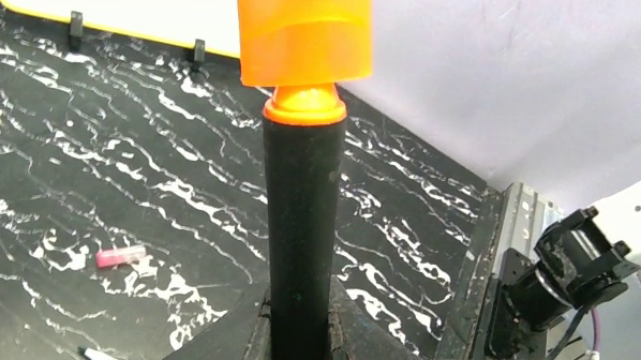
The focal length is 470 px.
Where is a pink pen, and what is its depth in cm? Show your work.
Pixel: (115, 256)
Edge pixels: (97, 260), (146, 253)
Span in pixels = sqrt((146 - 97)**2 + (260 - 253)**2) = 49 px
Real span ~ 3.9 cm
Depth = focal length * real span / span in pixels = 470 * 3.9 / 49 = 37.4 cm
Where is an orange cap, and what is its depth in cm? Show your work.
Pixel: (303, 2)
Edge pixels: (239, 25), (370, 23)
Span in pixels = sqrt((370 - 239)**2 + (25 - 23)**2) = 131 px
Real span ~ 2.4 cm
Depth = focal length * real span / span in pixels = 470 * 2.4 / 131 = 8.6 cm
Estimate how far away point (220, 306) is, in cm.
40.6
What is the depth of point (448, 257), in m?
0.582
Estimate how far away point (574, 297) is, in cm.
48.1
